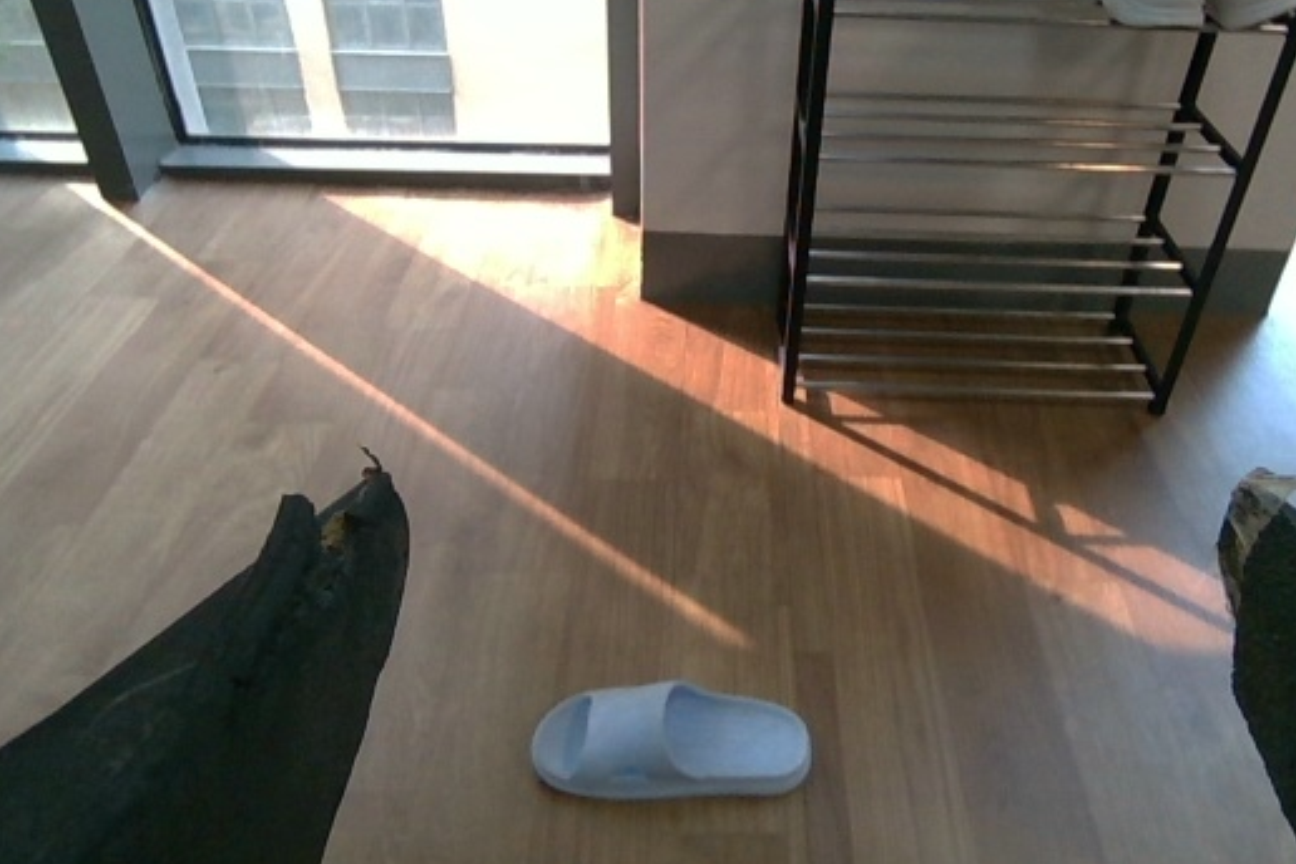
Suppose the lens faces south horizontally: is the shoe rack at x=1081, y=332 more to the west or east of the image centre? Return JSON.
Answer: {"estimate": "west"}
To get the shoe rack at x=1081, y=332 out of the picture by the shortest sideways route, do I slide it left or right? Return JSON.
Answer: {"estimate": "right"}
